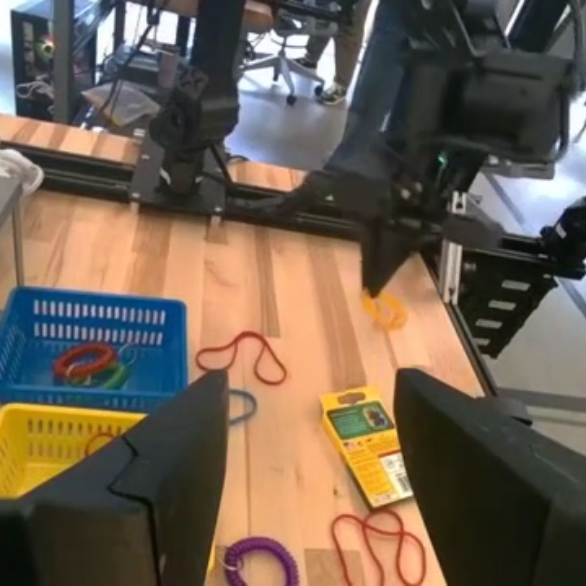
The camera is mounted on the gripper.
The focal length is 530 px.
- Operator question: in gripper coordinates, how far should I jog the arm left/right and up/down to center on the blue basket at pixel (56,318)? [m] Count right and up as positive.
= [-0.208, -0.127]
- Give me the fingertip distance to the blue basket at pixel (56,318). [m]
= 0.426
